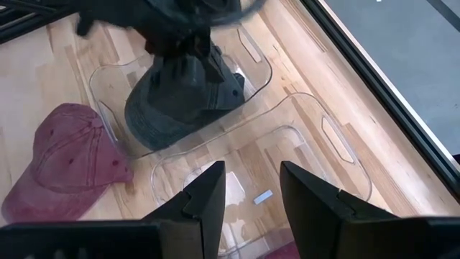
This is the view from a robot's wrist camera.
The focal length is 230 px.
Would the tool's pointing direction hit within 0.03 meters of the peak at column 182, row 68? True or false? false
